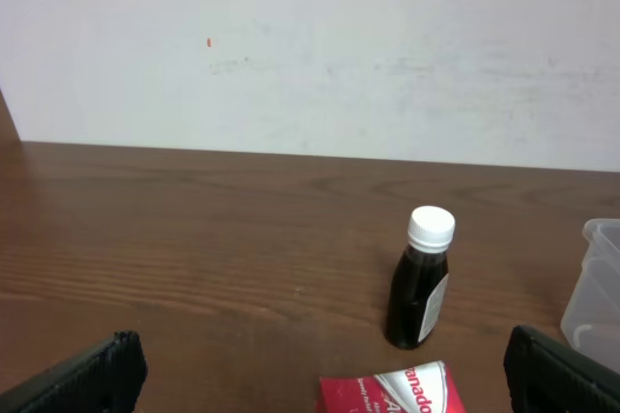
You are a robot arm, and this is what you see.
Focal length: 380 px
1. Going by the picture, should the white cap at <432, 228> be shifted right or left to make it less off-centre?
Left
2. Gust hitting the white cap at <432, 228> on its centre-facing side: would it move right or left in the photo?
Right
